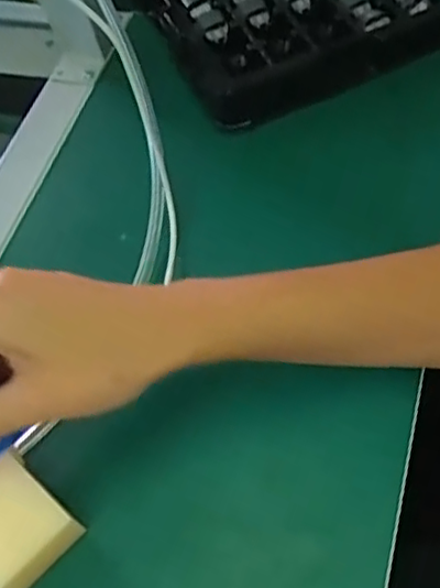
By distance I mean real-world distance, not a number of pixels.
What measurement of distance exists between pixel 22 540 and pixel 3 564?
1.4cm

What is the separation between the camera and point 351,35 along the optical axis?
0.529 m

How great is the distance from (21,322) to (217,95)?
269 millimetres

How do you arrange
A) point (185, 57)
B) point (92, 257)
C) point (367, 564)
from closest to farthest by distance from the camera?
point (367, 564) → point (92, 257) → point (185, 57)

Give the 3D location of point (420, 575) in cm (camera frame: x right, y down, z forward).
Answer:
(29.9, 42.0, 96.4)

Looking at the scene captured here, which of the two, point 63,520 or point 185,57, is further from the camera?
point 185,57

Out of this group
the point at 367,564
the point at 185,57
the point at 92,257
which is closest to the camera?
the point at 367,564

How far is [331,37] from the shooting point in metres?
0.534

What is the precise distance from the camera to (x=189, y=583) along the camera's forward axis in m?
0.351

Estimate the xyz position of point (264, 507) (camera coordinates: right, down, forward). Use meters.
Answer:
(0.024, 0.115, 0.360)

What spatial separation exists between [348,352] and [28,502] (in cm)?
18.7

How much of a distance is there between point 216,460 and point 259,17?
14.49 inches

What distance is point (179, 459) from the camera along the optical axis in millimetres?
378

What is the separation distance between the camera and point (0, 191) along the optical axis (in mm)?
544

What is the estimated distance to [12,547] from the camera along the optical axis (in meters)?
0.352

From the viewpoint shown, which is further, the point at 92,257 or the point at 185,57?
the point at 185,57

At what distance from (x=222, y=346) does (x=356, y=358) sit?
81 millimetres

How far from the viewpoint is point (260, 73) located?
1.701 feet

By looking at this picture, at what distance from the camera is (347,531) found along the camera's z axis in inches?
13.72

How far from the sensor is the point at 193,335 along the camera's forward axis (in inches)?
13.25

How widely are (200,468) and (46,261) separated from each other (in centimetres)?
20.4

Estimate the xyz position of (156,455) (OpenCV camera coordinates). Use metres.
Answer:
(-0.035, 0.091, 0.384)
